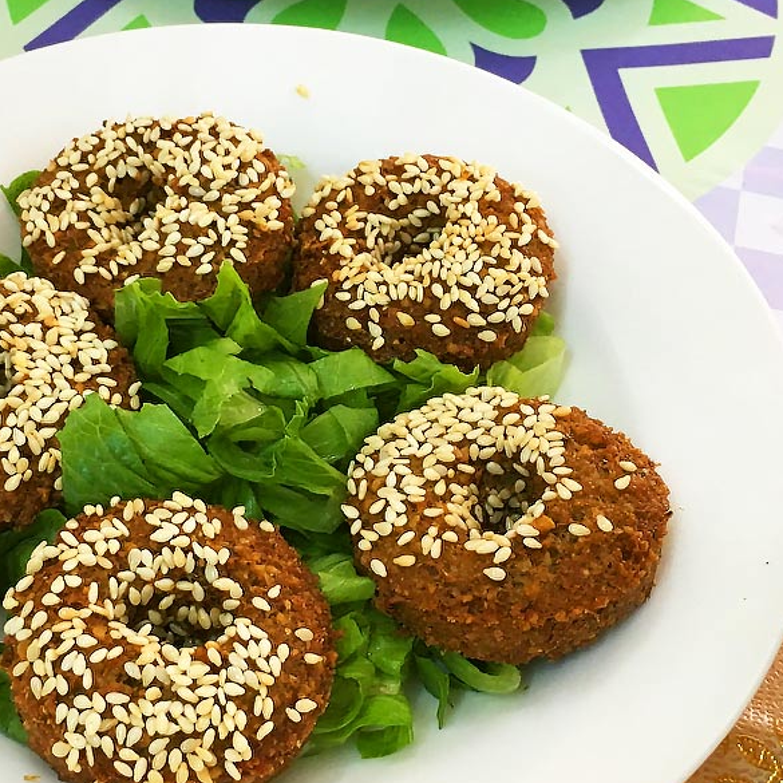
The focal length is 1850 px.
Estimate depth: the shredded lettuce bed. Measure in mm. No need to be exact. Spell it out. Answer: Three hundred seventy-three millimetres
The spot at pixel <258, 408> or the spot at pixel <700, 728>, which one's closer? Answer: The spot at pixel <700, 728>
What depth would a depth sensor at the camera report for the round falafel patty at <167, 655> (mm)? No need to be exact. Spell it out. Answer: Three hundred forty-six millimetres
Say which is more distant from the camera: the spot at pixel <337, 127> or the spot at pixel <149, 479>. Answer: The spot at pixel <337, 127>
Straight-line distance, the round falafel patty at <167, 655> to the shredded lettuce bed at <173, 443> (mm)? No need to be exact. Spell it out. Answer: Forty-seven millimetres
